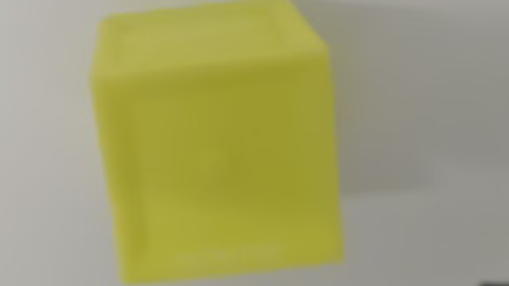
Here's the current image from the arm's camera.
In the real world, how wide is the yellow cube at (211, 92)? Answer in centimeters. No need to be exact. The real-world width of the yellow cube at (211, 92) is close to 5 centimetres.
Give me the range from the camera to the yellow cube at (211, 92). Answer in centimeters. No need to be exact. From the viewpoint of this photo, the yellow cube at (211, 92) is 19 centimetres away.
